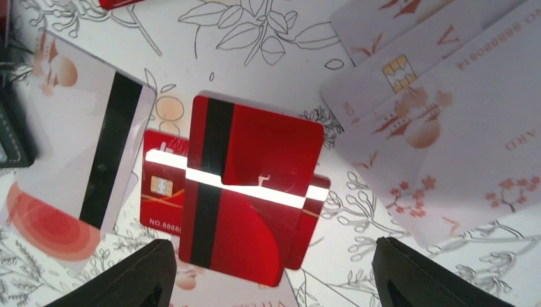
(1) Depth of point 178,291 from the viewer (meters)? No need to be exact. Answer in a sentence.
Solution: Looking through the camera, point 178,291 is about 0.15m away.
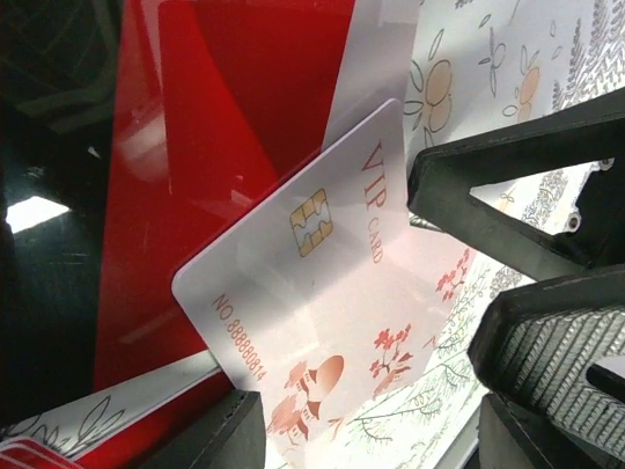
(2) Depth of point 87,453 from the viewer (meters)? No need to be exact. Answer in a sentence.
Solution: Looking through the camera, point 87,453 is about 0.07m away.
